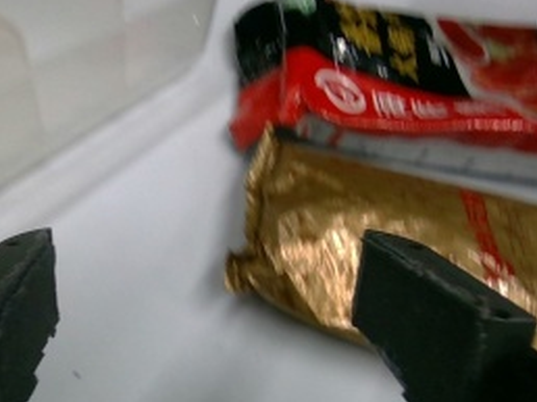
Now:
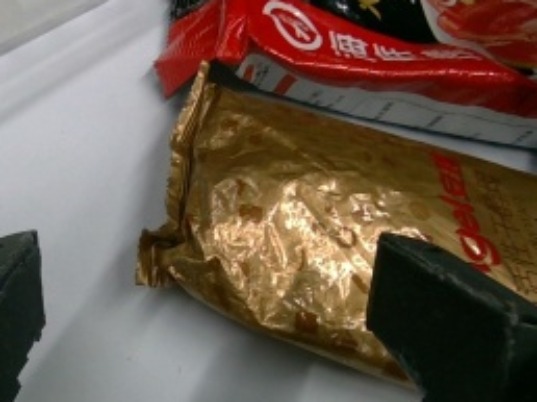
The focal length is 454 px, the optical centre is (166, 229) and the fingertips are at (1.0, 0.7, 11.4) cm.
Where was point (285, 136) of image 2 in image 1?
[335, 179]
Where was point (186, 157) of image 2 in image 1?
[257, 197]
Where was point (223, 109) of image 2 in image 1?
[285, 160]
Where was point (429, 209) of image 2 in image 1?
[454, 233]
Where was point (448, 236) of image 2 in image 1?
[468, 255]
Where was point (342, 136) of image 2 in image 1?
[382, 179]
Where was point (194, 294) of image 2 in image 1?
[267, 297]
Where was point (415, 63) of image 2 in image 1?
[446, 119]
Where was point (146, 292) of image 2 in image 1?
[231, 297]
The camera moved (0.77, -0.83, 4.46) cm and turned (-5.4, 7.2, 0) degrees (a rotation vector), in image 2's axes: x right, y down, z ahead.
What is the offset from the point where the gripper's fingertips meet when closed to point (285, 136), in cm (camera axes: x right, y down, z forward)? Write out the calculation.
In image 1: (335, 179)
Lens distortion: small
With the camera's turn undone = (335, 179) rotated by (5.4, -7.2, 0) degrees = (275, 138)
Parallax in x = 275 - 285 = -10 px
Pixels from centre = 275 - 166 = 109 px
Depth = (focal length * move right - pixels from centre * move ahead) / parallax = (454 * 0.77 - 109 * 4.46) / (-10) = (349.58 - 486.14) / (-10) = -136.56 / (-10) = 13.7 cm
Right of the camera = (x - centre x) * depth / focal length = (285 - 166) * 13.7 / 454 = 3.6 cm
Down from the camera = (y - centre y) * depth / focal length = (136 - 229) * 13.7 / 454 = -2.8 cm
Offset = (right, down, depth) - fingertips = (3.6, -2.8, 13.7) - (1.0, 0.7, 11.4) = (2.6, -3.5, 2.3) cm
Between the fingers? no
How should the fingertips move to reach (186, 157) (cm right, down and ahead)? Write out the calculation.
In image 1: (257, 197)
Lens distortion: small, but the parallax is too slight for a reliable depth
Depth ≈ 13.7 cm
Right of the camera = (x - centre x) * depth / focal length = (186 - 166) * 13.7 / 454 = 0.6 cm
Down from the camera = (y - centre y) * depth / focal length = (157 - 229) * 13.7 / 454 = -2.2 cm
Offset = (right, down, depth) - fingertips = (0.6, -2.2, 13.7) - (1.0, 0.7, 11.4) = (-0.4, -2.9, 2.3) cm
Between the fingers? no
